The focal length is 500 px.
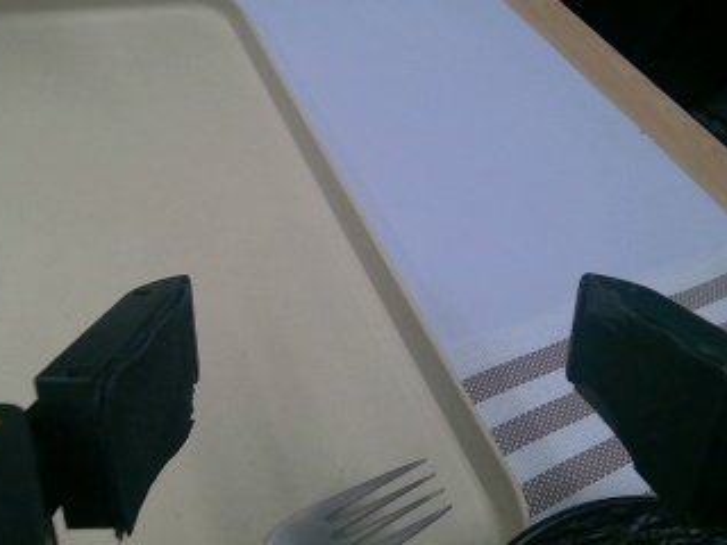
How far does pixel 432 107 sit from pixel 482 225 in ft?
0.334

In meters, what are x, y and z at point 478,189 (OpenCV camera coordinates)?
(0.066, -0.048, 0.288)

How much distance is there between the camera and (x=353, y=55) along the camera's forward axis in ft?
1.129

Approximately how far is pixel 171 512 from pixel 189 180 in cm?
15.3

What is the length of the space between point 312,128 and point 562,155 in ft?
0.540

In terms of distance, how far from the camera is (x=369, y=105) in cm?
31.4

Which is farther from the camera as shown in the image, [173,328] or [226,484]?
[226,484]

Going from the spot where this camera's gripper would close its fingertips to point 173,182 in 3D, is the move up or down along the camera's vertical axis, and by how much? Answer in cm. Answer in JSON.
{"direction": "up", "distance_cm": 5.1}

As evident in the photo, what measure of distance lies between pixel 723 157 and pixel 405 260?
0.314 metres

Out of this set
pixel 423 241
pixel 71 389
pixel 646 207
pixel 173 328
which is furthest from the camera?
pixel 646 207

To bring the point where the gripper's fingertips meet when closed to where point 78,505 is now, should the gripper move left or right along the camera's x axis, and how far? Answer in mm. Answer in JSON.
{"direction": "left", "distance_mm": 41}

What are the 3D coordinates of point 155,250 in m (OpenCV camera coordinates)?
(-0.094, -0.010, 0.218)

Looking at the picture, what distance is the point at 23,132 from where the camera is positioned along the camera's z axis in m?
0.240

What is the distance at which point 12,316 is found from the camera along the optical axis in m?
0.186

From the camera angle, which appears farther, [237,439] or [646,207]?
[646,207]

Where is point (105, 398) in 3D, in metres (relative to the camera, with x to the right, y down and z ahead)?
(-0.033, 0.016, 0.061)

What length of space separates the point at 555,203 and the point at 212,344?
0.688 ft

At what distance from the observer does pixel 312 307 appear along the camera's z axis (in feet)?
0.717

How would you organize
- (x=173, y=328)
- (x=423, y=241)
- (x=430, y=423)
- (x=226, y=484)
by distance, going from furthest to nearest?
(x=423, y=241)
(x=430, y=423)
(x=226, y=484)
(x=173, y=328)

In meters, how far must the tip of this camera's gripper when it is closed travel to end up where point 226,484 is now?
0.103

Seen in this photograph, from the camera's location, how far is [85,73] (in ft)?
0.898

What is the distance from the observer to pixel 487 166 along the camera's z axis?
30.1 cm

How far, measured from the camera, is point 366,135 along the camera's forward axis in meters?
0.297

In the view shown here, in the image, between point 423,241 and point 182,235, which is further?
point 423,241

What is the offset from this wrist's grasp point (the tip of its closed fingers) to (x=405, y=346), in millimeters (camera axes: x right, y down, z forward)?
(15, 26, 104)

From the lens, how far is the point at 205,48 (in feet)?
1.017

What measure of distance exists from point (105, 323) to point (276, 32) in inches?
12.59
